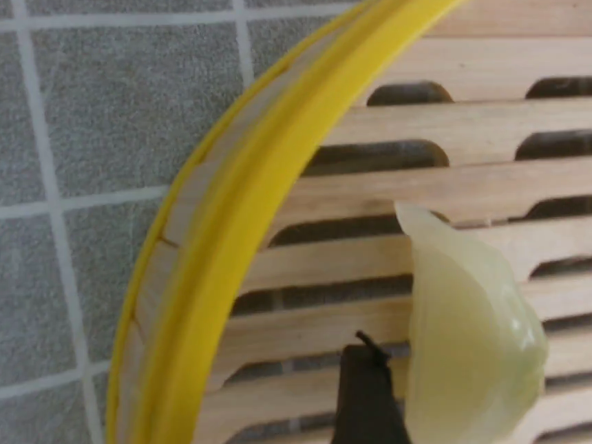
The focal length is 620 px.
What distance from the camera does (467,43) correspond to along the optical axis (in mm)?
143

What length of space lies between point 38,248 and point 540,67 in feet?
0.397

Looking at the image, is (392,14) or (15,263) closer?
(392,14)

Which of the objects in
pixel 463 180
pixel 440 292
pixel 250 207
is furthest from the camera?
pixel 463 180

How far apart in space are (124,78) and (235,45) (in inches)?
1.02

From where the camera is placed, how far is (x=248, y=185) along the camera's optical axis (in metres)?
0.087

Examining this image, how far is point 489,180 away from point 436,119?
2.0 cm

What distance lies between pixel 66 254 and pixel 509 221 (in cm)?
10.2

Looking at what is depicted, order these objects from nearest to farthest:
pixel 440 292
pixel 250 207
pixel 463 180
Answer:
pixel 250 207 → pixel 440 292 → pixel 463 180

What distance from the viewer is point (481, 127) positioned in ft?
0.481

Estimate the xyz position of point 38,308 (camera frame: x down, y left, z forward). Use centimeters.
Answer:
(1.9, 5.5, 13.0)

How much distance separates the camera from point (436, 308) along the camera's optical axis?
0.123 meters

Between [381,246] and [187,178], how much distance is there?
0.045m

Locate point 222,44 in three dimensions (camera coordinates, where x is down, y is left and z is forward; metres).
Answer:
(-0.040, 0.017, 0.140)

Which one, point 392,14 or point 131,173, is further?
point 131,173

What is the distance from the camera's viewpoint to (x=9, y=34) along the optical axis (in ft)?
0.411

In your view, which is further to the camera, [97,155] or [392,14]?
[97,155]

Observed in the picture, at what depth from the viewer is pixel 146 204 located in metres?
0.136

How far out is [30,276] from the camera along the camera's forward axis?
0.129 meters

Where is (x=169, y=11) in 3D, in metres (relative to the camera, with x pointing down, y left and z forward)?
(-0.046, 0.028, 0.136)

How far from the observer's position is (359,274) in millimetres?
132

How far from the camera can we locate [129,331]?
13.2cm

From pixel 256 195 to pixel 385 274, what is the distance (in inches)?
2.20
